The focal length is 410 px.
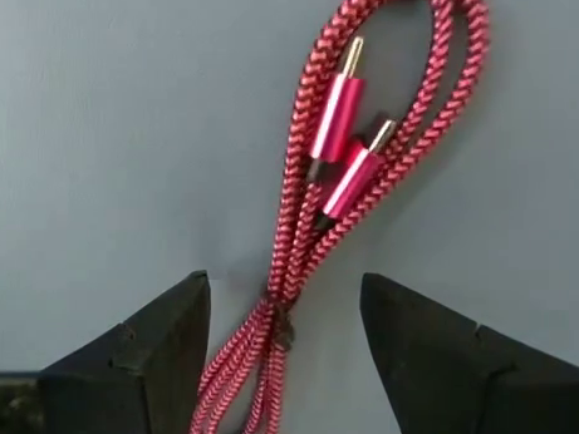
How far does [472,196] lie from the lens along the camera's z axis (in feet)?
0.41

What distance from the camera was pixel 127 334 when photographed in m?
0.07

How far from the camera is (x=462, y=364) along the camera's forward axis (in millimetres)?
67

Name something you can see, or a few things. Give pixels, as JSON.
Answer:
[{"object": "pink-red cable", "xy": [354, 186]}]

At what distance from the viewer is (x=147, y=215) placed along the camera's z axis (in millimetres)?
118

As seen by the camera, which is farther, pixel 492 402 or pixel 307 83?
pixel 307 83

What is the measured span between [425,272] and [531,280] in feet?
0.12

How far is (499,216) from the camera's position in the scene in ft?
0.42

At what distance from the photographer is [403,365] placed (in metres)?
0.09

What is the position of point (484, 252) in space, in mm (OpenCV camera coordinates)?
(60, 11, 133)

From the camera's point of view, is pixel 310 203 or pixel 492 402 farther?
pixel 310 203

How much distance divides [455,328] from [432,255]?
5.7 centimetres

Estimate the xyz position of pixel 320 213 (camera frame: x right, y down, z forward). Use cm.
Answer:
(0.8, -0.1, 11.4)

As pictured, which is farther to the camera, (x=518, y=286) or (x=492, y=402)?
(x=518, y=286)

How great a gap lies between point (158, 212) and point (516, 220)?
0.11m

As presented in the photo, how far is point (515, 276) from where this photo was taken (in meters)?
0.14

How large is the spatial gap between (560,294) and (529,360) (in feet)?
0.31

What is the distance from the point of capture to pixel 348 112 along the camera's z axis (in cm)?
10.5
